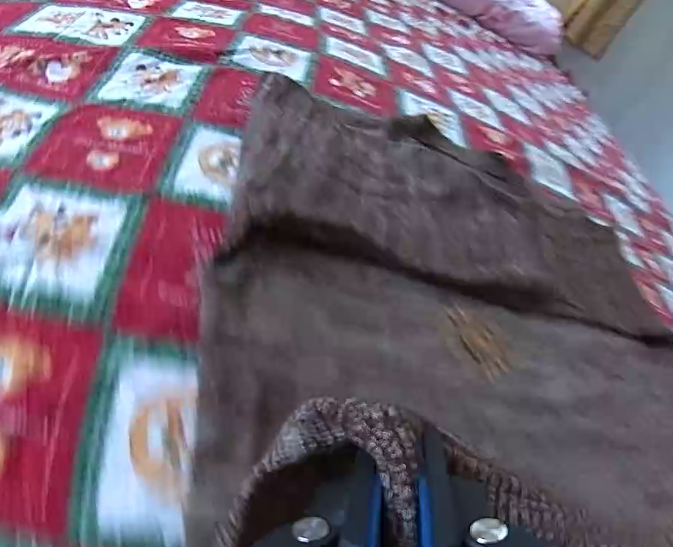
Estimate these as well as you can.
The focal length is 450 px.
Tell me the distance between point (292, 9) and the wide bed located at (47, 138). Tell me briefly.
~48.4 cm
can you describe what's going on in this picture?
a gripper is holding the edge of a brown piece of fabric that looks like a garment, laid out and partly folded. it's on a bed-like surface covered with a red, white and green checked spread printed with little cartoonish figures. there's something pink and soft at the far end, and the shot is a bit blurry.
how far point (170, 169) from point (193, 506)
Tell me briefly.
Best guess: 20.3 cm.
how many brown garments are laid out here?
just one
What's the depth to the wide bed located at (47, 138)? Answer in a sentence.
It's 24.9 cm away.
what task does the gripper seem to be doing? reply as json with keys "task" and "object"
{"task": "folding", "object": "brown cloth or garment"}
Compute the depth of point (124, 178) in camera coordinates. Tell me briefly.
Roughly 25.1 cm from the viewpoint.
